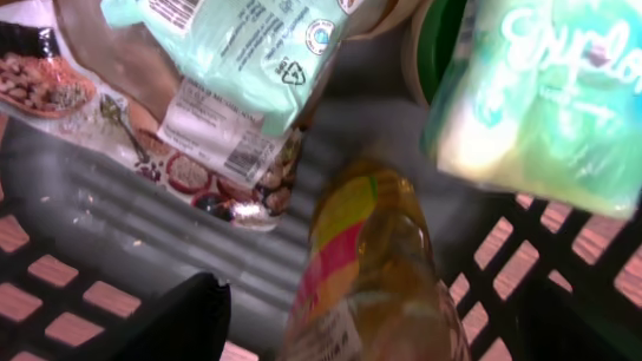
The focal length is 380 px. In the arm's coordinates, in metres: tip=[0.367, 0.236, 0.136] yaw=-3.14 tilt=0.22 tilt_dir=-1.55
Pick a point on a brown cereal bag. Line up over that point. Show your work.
Brown cereal bag: pixel (136, 112)
Spot straight below the gripper: (356, 294)
Gap right in the image ≈ -0.104 m
Gap up in the image ≈ 0.034 m
Image right, in the arm's axes = (cos(yaw), sin(yaw)) = (cos(-3.14), sin(-3.14)) = (-1.000, -0.002)
Image up, in the arm's axes = (-sin(yaw), cos(yaw)) = (0.002, -1.000)
Move = gap right × image right + gap up × image up = -0.104 × (-1.000, -0.002) + 0.034 × (0.002, -1.000) = (0.104, -0.034) m
Target = tip + move = (0.367, 0.236) + (0.104, -0.034) = (0.471, 0.202) m
Length of the move = √(0.104² + (-0.034)²) = 0.109 m
Already lined up (within 0.02 m)? 0.109 ≥ 0.02, so no
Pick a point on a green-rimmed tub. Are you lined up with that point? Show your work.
Green-rimmed tub: pixel (436, 28)
Spot straight below the gripper: (356, 294)
Gap right in the image ≈ 0.022 m
Gap up in the image ≈ 0.066 m
Image right, in the arm's axes = (cos(yaw), sin(yaw)) = (cos(-3.14), sin(-3.14)) = (-1.000, -0.002)
Image up, in the arm's axes = (-sin(yaw), cos(yaw)) = (0.002, -1.000)
Move = gap right × image right + gap up × image up = 0.022 × (-1.000, -0.002) + 0.066 × (0.002, -1.000) = (-0.022, -0.066) m
Target = tip + move = (0.367, 0.236) + (-0.022, -0.066) = (0.345, 0.170) m
Length of the move = √((-0.022)² + (-0.066)²) = 0.070 m
Lined up (within 0.02 m)? 0.070 ≥ 0.02, so no
